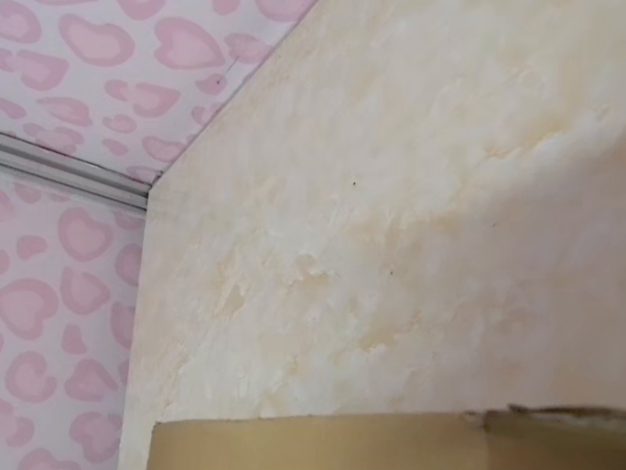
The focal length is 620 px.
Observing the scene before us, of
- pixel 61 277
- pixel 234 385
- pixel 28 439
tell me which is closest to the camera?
pixel 234 385

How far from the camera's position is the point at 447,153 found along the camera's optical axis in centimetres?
35.7

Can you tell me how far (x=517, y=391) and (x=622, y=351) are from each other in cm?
5.3

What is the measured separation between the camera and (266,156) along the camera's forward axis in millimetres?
559

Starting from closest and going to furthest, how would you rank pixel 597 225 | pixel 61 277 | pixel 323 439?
pixel 323 439
pixel 597 225
pixel 61 277

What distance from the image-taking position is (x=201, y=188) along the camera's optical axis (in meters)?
0.674

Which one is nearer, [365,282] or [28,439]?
[365,282]

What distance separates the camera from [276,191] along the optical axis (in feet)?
1.723

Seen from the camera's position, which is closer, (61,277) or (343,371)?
(343,371)

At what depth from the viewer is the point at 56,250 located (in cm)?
82.4

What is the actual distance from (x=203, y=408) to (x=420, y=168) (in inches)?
11.75

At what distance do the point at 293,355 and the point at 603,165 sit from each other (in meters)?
0.251

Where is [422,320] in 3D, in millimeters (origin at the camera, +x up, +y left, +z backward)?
(-46, -62, -340)

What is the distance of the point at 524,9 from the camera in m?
0.333

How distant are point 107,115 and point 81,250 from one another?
184 mm

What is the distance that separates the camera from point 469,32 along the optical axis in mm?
368

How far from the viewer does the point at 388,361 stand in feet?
1.158

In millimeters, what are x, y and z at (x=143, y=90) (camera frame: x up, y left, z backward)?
(149, 189, -719)

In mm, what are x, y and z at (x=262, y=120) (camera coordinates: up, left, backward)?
(97, 46, -586)

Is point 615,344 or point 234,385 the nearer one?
point 615,344

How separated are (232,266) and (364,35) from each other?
0.726 feet

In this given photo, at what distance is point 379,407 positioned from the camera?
349 millimetres

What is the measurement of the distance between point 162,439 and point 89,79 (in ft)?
1.911
